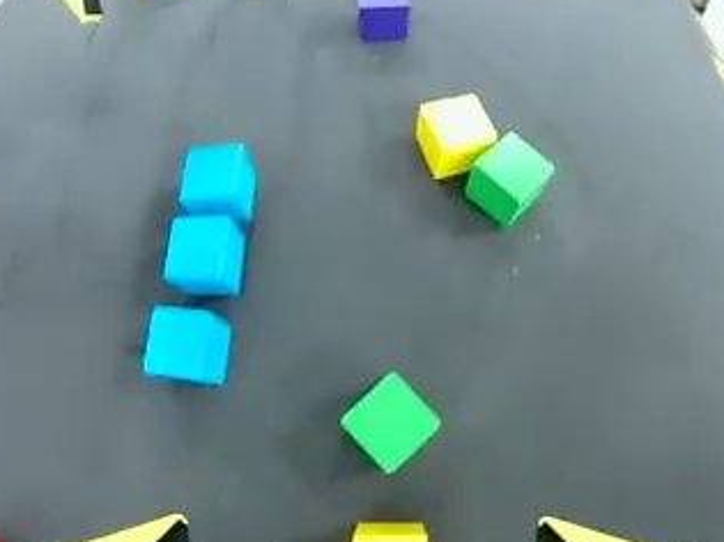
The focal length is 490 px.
**Which is closer: the point at column 297, row 47, the point at column 637, row 315?**
the point at column 637, row 315

**The point at column 152, row 191 closer than the point at column 217, row 373? (yes/no)**
no

**I want to know how far the point at column 527, row 476 is from the camera. Answer in inches. No need to be exact.**
8 inches

**I want to know how far the point at column 529, row 272 is from the camera. Answer in inches. No need to be exact.**
9 inches

**For this image, determine the depth of the point at column 557, row 109. Answer in inches. No need to be exact.**
11 inches

